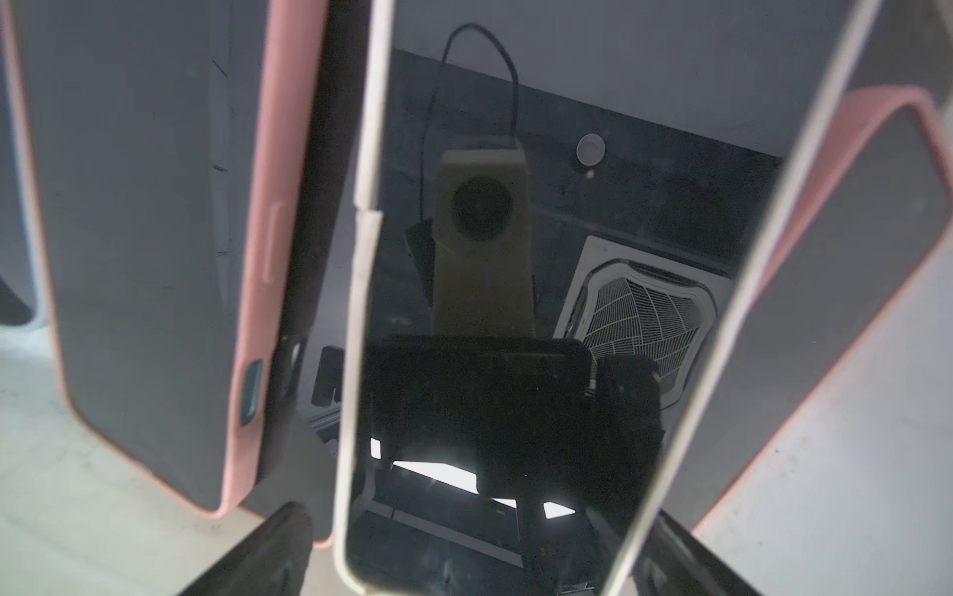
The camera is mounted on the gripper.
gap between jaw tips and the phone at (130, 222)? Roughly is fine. Roughly 11 centimeters.
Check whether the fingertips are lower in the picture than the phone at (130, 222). Yes.
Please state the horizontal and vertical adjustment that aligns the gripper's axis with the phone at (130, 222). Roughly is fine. Left: 9 centimeters, then up: 7 centimeters.
